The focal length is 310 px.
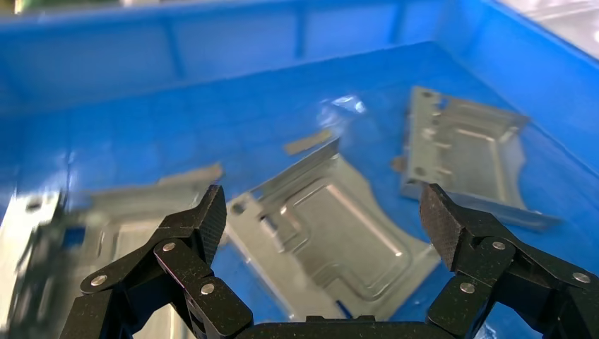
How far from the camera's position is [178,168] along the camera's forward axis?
0.280m

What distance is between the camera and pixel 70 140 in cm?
28.9

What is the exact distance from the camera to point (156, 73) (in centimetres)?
32.1

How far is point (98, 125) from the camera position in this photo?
30.1cm

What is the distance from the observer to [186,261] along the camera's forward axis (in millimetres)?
98

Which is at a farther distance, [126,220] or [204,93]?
[204,93]

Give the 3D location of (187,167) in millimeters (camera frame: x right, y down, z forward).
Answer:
(-103, -5, 281)

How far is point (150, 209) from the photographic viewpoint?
0.809ft

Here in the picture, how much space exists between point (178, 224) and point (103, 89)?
26.6 centimetres

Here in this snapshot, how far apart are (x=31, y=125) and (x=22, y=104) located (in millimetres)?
22

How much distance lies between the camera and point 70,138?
28.9 centimetres

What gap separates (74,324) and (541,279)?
13.5 cm

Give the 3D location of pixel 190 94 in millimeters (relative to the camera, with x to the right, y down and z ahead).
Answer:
(-120, -87, 336)

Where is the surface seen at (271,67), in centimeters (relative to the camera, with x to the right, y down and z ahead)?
(-3.4, -12.7, 36.7)

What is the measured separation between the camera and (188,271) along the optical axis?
0.094m

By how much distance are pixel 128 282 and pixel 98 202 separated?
0.188 metres

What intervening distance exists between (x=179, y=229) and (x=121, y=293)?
3.1 cm

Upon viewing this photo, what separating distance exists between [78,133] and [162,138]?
0.261 ft

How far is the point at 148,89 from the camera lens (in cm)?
32.8

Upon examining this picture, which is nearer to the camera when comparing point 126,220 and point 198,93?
point 126,220
